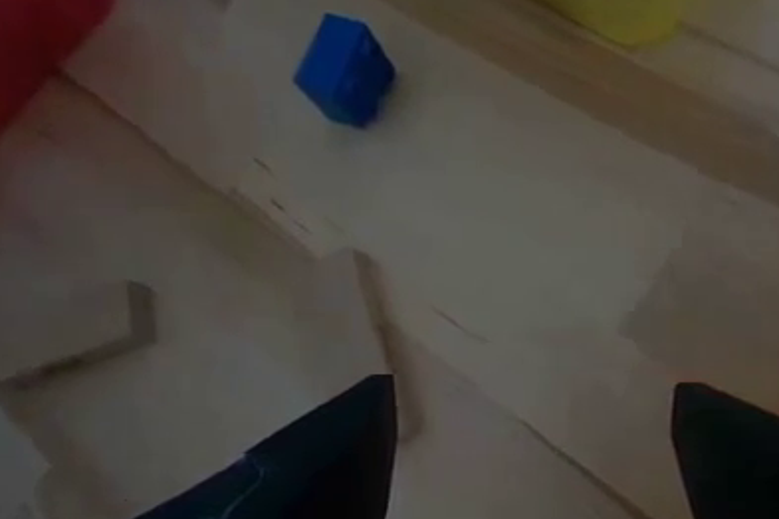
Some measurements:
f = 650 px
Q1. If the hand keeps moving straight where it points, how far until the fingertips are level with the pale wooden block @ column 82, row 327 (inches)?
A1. Roughly 6.0 in

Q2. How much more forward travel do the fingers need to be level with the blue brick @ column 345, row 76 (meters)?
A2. Roughly 0.167 m

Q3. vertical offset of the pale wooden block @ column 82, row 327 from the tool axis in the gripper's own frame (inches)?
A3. 2.2 in down

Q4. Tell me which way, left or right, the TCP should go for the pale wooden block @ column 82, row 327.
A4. Left

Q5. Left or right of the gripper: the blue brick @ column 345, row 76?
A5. Left

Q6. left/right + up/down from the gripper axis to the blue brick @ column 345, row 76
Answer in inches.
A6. 2.5 in left; 1.8 in up

